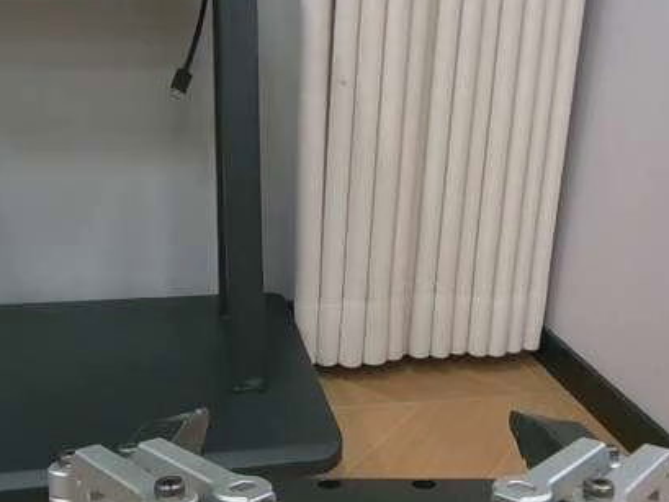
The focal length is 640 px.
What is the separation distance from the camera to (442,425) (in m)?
0.848

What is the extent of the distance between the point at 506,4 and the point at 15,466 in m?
0.774

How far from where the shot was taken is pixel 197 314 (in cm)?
93.7

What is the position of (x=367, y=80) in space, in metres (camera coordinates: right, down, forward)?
(0.041, -0.216, 0.824)

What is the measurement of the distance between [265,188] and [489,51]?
37.5 centimetres

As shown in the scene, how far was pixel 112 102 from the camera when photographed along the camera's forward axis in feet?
3.022

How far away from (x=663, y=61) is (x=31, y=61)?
2.662ft

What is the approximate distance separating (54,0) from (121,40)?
9.6cm

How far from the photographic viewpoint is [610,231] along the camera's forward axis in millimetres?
859

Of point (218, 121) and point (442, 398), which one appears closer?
point (218, 121)

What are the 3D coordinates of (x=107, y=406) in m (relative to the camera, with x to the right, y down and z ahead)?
(-0.252, 0.173, 0.701)

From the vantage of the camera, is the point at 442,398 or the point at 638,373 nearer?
the point at 638,373

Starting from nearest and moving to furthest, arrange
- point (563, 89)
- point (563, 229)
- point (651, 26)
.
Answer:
point (651, 26)
point (563, 89)
point (563, 229)

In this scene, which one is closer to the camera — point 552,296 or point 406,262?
point 406,262

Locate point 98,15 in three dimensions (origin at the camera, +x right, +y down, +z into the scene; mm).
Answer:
(-323, -322, 884)

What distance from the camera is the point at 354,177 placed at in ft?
2.818

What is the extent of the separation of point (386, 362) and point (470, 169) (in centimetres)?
32.7

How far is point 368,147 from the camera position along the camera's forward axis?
850mm

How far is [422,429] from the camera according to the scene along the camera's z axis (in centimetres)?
83.7

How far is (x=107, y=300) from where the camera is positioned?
1.010 meters

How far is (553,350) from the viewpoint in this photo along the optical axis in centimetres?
99.1

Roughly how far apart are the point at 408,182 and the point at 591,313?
321 millimetres

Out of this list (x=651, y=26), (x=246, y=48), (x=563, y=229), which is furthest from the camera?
(x=563, y=229)
